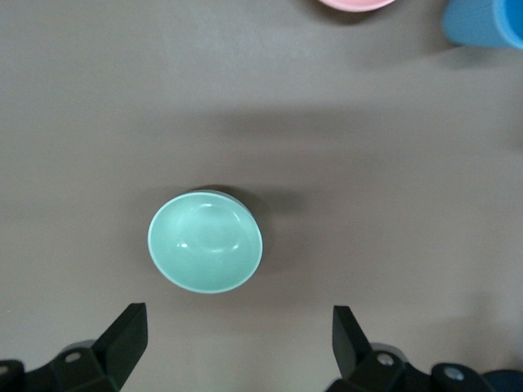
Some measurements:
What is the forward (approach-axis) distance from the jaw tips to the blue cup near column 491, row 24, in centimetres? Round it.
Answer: 11 centimetres
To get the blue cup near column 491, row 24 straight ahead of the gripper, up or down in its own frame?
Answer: up
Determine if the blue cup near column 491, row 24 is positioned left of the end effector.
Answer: no
